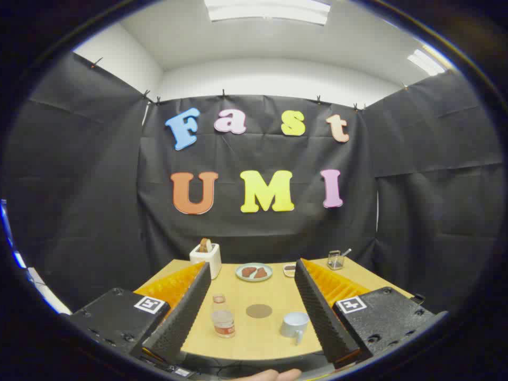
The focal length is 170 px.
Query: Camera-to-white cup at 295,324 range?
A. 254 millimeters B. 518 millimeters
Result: A. 254 millimeters
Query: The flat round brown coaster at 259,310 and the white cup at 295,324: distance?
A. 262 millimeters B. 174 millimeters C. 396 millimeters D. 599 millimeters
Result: A. 262 millimeters
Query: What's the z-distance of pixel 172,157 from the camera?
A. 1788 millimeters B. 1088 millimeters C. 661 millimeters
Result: B. 1088 millimeters
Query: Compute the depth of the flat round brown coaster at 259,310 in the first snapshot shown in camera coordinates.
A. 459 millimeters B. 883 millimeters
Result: A. 459 millimeters
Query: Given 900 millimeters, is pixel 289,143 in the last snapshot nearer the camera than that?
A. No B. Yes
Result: A. No
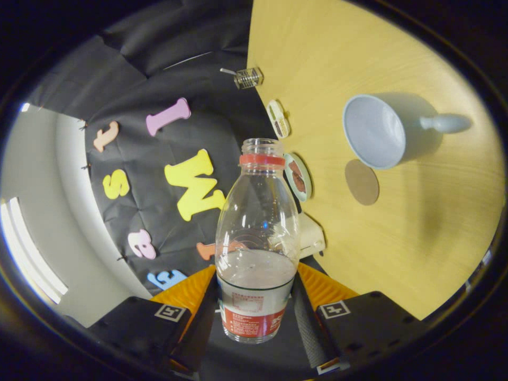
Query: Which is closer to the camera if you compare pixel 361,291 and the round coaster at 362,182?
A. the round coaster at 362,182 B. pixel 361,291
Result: A. the round coaster at 362,182
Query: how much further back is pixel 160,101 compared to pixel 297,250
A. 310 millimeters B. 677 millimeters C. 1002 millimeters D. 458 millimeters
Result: B. 677 millimeters
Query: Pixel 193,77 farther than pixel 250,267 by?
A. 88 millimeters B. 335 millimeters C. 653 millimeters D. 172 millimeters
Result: C. 653 millimeters
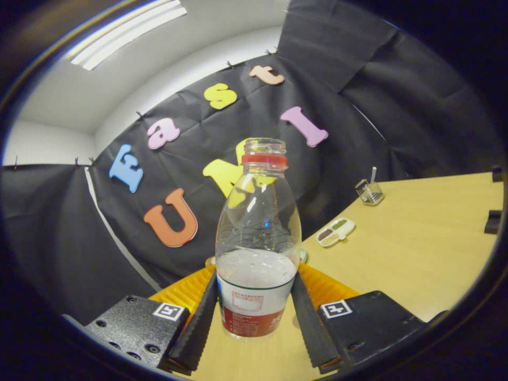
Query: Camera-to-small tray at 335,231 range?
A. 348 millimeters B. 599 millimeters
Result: B. 599 millimeters
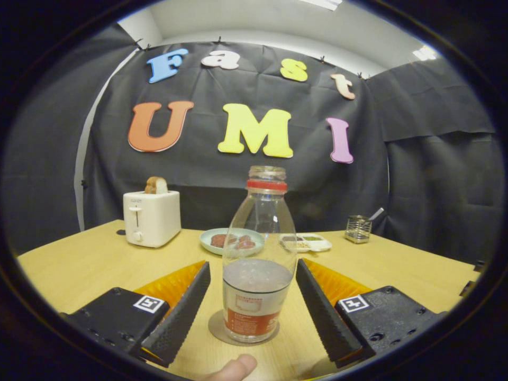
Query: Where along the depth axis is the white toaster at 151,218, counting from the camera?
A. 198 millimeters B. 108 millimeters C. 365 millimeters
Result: C. 365 millimeters
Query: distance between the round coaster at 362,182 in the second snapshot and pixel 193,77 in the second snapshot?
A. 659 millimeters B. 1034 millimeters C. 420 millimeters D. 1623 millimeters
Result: B. 1034 millimeters
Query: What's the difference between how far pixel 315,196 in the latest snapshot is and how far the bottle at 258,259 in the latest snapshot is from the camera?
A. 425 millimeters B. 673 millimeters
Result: B. 673 millimeters
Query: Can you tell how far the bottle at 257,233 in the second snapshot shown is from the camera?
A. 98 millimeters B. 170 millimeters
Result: A. 98 millimeters
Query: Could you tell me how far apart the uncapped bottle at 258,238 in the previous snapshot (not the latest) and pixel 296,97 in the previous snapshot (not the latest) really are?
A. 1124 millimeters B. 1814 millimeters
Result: A. 1124 millimeters
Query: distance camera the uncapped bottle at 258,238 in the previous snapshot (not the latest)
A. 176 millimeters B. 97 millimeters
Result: B. 97 millimeters
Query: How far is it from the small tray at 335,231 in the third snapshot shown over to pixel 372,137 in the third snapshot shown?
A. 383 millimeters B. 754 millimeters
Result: B. 754 millimeters
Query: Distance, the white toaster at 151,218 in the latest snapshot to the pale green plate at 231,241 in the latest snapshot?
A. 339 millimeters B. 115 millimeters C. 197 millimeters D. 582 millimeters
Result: A. 339 millimeters
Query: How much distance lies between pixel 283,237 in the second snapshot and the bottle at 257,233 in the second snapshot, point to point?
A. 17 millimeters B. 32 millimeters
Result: A. 17 millimeters
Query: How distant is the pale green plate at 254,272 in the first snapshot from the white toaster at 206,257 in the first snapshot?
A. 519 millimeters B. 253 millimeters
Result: B. 253 millimeters
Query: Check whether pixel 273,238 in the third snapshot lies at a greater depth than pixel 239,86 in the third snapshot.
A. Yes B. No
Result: B. No
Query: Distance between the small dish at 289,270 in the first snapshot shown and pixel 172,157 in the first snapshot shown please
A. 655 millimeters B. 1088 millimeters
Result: B. 1088 millimeters
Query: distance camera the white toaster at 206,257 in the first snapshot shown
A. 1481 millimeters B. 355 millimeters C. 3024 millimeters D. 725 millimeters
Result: D. 725 millimeters
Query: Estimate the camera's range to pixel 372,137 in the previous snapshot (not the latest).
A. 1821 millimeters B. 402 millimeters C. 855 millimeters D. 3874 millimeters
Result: C. 855 millimeters
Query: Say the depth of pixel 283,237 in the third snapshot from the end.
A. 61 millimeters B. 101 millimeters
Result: B. 101 millimeters
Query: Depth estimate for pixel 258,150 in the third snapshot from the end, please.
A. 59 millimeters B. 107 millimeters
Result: B. 107 millimeters
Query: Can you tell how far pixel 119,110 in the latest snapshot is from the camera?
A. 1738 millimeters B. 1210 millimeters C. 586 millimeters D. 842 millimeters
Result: C. 586 millimeters
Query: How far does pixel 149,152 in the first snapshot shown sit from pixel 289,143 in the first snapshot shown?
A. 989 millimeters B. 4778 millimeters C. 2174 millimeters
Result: A. 989 millimeters
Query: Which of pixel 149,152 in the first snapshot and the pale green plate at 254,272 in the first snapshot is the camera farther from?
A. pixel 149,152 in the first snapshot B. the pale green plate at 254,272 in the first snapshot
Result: A. pixel 149,152 in the first snapshot
